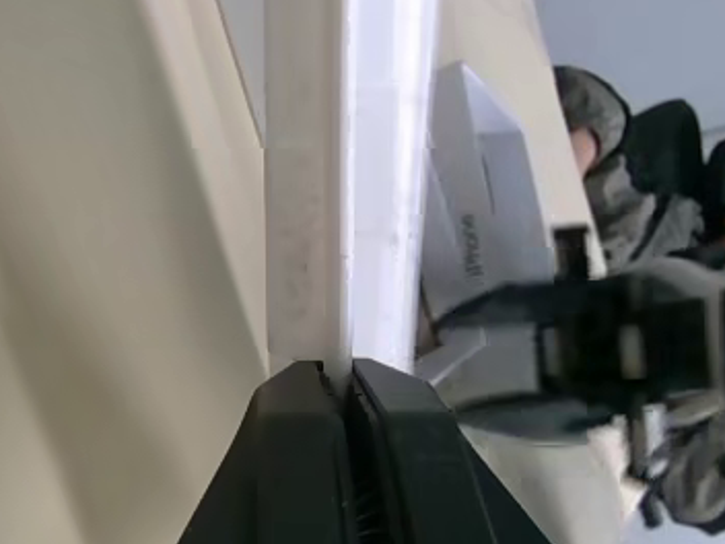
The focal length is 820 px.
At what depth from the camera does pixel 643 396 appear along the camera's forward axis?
0.976 feet

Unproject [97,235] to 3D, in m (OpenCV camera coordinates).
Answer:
(-0.059, -0.008, 0.177)

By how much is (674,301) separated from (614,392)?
1.50 inches

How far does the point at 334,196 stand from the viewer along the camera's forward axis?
9.3 centimetres

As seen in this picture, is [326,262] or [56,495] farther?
[56,495]

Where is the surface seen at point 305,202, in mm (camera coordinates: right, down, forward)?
(-7, -8, 97)

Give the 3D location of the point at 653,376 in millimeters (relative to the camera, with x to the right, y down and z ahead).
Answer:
(101, 37, 295)

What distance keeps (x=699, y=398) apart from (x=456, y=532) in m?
0.25

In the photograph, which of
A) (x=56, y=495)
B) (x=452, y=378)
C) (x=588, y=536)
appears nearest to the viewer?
(x=56, y=495)

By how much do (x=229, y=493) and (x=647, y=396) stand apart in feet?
0.84

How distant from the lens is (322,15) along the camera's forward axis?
0.306 ft

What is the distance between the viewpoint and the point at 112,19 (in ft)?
0.67

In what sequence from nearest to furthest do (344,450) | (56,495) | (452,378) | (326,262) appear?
(344,450), (326,262), (56,495), (452,378)

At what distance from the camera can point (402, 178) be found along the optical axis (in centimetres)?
10.2

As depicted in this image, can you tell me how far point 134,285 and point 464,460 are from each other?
0.13 m

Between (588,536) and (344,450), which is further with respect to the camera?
(588,536)

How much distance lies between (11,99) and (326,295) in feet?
0.35

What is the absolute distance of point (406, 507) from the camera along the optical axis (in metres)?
0.07

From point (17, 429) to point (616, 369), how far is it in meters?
0.22

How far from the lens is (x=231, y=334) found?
21.1 cm

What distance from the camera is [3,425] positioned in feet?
0.46

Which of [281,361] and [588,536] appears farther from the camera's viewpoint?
[588,536]

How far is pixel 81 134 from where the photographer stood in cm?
18.1
